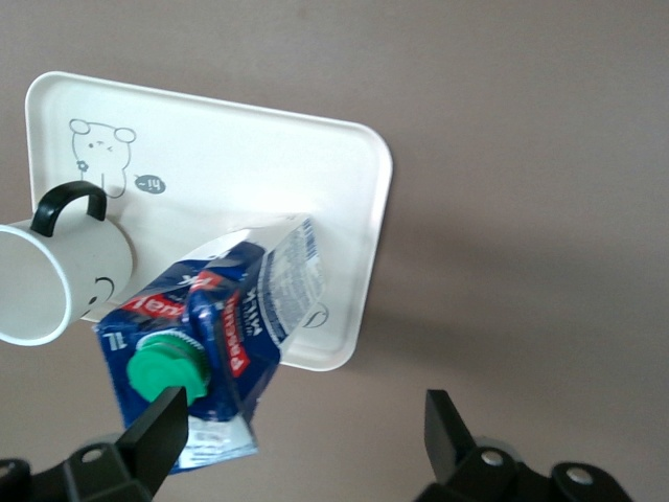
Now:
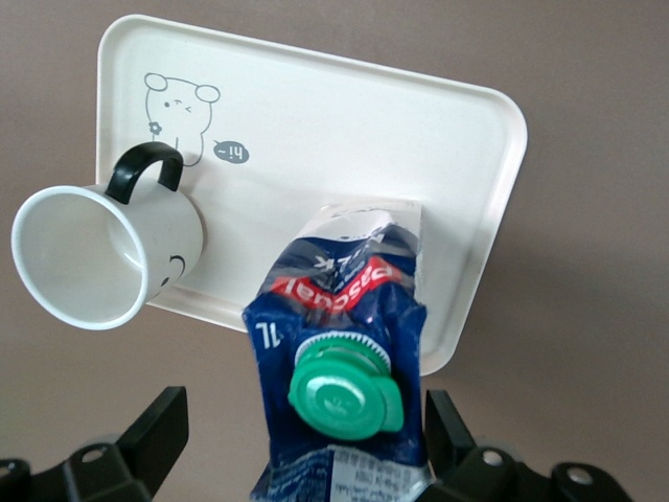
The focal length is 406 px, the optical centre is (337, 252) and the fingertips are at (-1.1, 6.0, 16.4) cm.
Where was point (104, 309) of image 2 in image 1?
[39, 327]
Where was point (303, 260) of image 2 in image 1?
[170, 280]
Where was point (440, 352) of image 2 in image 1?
[346, 347]
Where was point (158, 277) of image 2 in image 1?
[84, 297]
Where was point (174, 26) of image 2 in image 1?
[88, 80]
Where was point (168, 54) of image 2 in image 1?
[88, 103]
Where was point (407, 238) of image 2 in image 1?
[247, 252]
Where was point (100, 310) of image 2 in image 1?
[36, 328]
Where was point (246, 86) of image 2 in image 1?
[156, 128]
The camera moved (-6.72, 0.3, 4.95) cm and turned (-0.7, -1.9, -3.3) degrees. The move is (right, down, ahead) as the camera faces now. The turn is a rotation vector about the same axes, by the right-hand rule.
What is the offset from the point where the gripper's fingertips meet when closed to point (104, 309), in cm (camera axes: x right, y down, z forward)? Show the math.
Match in image 1: (39, 327)
Lens distortion: small
Without the rotation = (39, 327) rotated by (0.7, 1.9, 3.3) degrees = (56, 304)
Disparity in x = 56 - 104 = -48 px
Pixels from centre = 56 - 337 = -281 px
Depth = (focal length * move right - pixels from centre * move ahead) / disparity = (406 * (-6.72) - (-281) * 4.95) / (-48) = (-2728.32 - (-1390.95)) / (-48) = -1337.37 / (-48) = 27.9 cm
Right of the camera: about -16.2 cm
Down from the camera: about 3.9 cm
From the fingertips = (right, down, depth) - fingertips = (-16.2, 3.9, 27.9) - (-1.1, 6.0, 16.4) = (-15.1, -2.1, 11.5) cm
Is that point where the fingertips would close? no
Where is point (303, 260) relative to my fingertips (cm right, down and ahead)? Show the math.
Match in image 1: (170, 280)
Lens distortion: small
Without the rotation = (170, 280) rotated by (0.7, 1.9, 3.3) degrees = (184, 266)
Disparity in x = 184 - 303 = -119 px
Pixels from centre = 184 - 337 = -153 px
Depth = (focal length * move right - pixels from centre * move ahead) / disparity = (406 * (-6.72) - (-153) * 4.95) / (-119) = (-2728.32 - (-757.35)) / (-119) = -1970.97 / (-119) = 16.6 cm
Right of the camera = (x - centre x) * depth / focal length = (303 - 337) * 16.6 / 406 = -1.4 cm
Down from the camera = (y - centre y) * depth / focal length = (260 - 252) * 16.6 / 406 = 0.3 cm
From the fingertips = (right, down, depth) - fingertips = (-1.4, 0.3, 16.6) - (-1.1, 6.0, 16.4) = (-0.3, -5.7, 0.2) cm
Is that point where the fingertips would close? no
